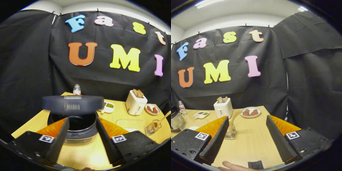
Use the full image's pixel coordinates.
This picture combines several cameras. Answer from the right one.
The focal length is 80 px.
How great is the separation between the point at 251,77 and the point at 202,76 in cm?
64.4

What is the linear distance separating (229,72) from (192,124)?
0.78 meters

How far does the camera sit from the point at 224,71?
0.87m

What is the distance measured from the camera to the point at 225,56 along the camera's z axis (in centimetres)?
87.3

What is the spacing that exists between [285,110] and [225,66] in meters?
1.11

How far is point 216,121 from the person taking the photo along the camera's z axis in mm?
109

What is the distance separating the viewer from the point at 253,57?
0.93 m

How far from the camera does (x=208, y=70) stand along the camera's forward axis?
0.81 meters

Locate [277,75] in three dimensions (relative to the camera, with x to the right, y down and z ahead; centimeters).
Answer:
(29.1, -14.5, 99.7)

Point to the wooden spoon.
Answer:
(234, 117)

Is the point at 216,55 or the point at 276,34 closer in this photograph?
the point at 216,55

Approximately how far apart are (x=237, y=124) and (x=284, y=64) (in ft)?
3.21

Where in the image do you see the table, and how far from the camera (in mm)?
(250, 140), 330 mm

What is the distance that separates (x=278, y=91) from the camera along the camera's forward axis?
40.09 inches

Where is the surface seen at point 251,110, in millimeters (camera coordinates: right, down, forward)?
(-45, 283, 720)

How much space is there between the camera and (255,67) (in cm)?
94.0

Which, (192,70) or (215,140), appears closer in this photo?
(215,140)

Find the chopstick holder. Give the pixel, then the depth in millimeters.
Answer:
(230,134), 329 millimeters

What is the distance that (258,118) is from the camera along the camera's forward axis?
0.58 metres

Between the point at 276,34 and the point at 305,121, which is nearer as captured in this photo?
the point at 305,121
